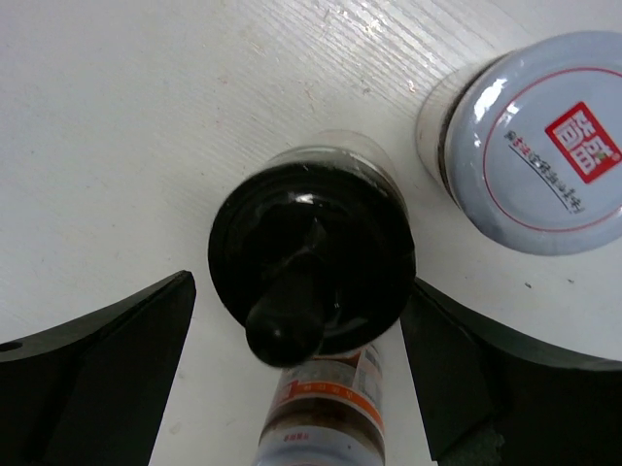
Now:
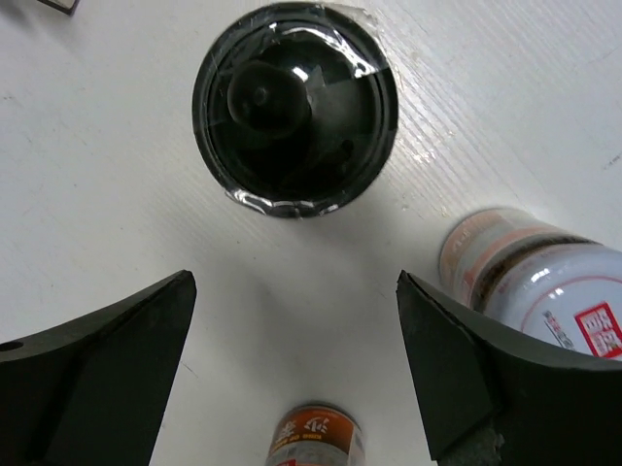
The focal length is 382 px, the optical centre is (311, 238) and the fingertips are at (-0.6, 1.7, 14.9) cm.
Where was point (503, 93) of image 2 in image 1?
out of view
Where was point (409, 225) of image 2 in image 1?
[376, 111]
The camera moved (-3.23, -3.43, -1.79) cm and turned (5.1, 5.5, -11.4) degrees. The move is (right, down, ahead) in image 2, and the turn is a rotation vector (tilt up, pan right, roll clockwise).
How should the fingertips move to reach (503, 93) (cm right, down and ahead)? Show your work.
Same point in image 1: out of view, so can't triangulate
Estimated depth ≈ 20.1 cm
Right of the camera ≈ 10.3 cm
Down from the camera ≈ -7.7 cm
From the fingertips = (right, down, depth) - fingertips = (10.3, -7.7, 20.1) - (-0.6, 1.7, 14.9) = (10.9, -9.4, 5.2) cm
Between the fingers? no
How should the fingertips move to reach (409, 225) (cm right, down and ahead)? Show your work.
Same point in image 1: (376, 111)
Lens distortion: small
Corrected for the turn = (376, 111) rotated by (-5.1, -5.5, 11.4) degrees = (357, 160)
Parallax in y = 160 - 225 = -65 px
Pixels from centre = 160 - 238 = -78 px
Depth = (focal length * move down - pixels from centre * move ahead) / parallax = (382 * (-3.43) - (-78) * (-1.79)) / (-65) = (-1310.26 - 139.62) / (-65) = -1449.88 / (-65) = 22.3 cm
Right of the camera = (x - centre x) * depth / focal length = (409 - 311) * 22.3 / 382 = 5.7 cm
Down from the camera = (y - centre y) * depth / focal length = (225 - 238) * 22.3 / 382 = -0.8 cm
From the fingertips = (right, down, depth) - fingertips = (5.7, -0.8, 22.3) - (-0.6, 1.7, 14.9) = (6.3, -2.5, 7.4) cm
Between the fingers? no
